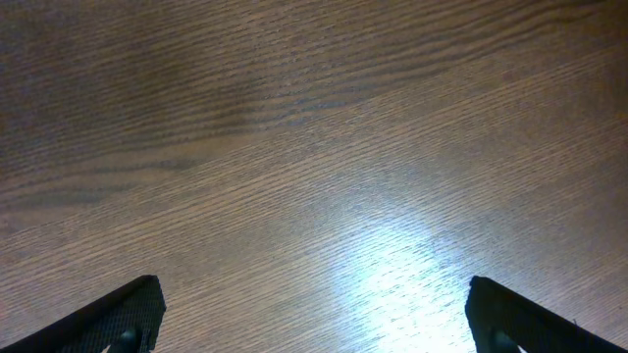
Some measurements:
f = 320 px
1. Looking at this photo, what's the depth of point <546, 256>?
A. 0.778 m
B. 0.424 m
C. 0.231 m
C
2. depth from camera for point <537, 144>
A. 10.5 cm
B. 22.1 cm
B
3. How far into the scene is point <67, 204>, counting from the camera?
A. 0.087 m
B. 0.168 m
B
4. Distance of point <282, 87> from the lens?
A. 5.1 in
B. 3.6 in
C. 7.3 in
C
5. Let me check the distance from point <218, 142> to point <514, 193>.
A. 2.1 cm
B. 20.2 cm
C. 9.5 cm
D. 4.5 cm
B
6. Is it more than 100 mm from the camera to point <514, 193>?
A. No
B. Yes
B
